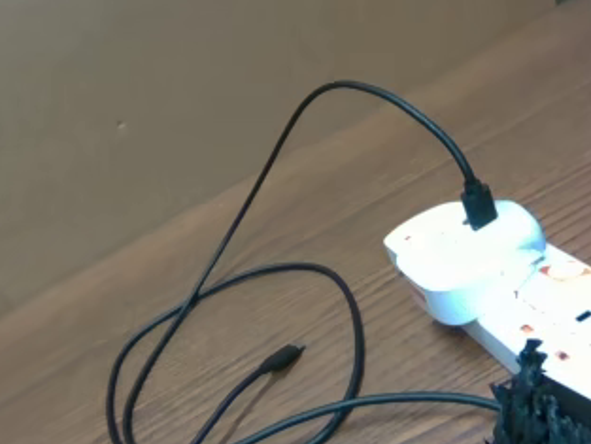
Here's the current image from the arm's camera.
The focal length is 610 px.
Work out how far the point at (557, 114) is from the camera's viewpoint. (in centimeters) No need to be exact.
The camera is 50 centimeters from the point at (557, 114).
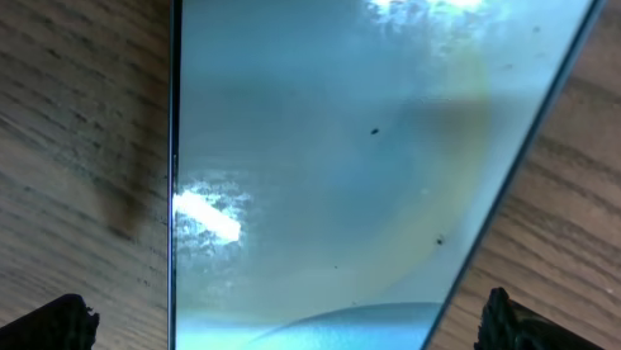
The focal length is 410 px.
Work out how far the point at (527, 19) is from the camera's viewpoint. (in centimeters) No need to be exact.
The camera is 8 centimeters from the point at (527, 19).
